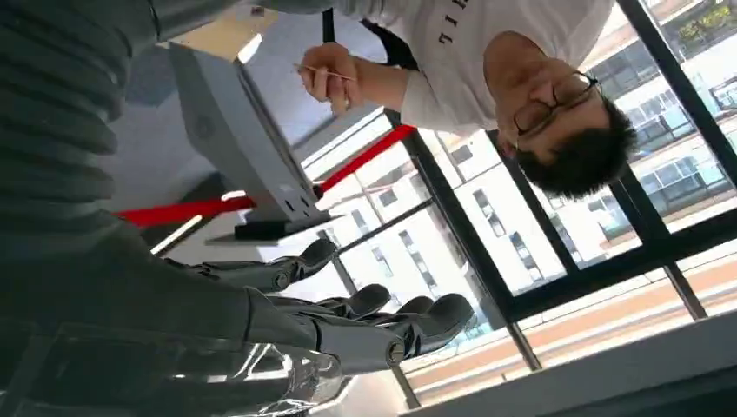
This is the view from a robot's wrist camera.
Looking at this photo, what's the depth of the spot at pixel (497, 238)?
10.9 feet
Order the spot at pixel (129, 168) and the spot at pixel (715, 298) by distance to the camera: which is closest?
The spot at pixel (129, 168)
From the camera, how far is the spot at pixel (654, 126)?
8.7 feet
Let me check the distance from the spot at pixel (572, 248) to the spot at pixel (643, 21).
5.5 feet
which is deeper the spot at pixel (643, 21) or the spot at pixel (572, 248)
The spot at pixel (572, 248)
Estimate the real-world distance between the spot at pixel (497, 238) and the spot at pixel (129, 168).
9.4 feet
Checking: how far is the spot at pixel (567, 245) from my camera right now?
9.9 feet
